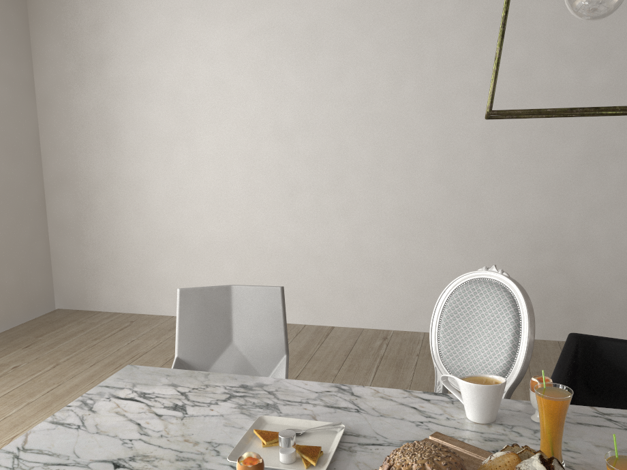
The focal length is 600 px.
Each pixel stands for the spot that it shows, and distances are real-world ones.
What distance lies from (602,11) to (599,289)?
9.74 ft

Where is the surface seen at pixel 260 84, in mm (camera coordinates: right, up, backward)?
(-341, 958, -3848)

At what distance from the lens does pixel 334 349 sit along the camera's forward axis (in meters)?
3.55

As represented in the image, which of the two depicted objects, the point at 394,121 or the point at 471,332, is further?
the point at 394,121

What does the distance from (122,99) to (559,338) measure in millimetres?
3213

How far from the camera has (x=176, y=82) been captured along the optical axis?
13.1 ft

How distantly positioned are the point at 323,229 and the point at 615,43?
1.96m

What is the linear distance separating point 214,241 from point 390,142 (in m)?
1.36

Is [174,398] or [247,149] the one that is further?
[247,149]

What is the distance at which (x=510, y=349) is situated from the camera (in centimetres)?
177

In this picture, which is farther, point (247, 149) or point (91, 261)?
point (91, 261)

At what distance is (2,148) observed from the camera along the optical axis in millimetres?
3997

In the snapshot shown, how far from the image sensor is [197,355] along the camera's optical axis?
6.78ft

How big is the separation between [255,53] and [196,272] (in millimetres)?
1521

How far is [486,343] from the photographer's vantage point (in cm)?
184

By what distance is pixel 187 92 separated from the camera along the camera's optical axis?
13.1 feet

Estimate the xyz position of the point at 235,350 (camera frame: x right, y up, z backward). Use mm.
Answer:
(-270, -399, -2086)

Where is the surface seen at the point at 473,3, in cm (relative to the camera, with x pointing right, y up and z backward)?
(91, 132, -345)

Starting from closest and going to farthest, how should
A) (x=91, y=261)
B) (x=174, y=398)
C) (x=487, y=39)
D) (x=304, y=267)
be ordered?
(x=174, y=398) < (x=487, y=39) < (x=304, y=267) < (x=91, y=261)

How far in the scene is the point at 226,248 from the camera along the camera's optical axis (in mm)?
4098

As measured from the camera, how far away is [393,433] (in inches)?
53.4

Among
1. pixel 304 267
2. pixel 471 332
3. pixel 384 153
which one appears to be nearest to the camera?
pixel 471 332

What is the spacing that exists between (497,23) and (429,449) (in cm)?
295
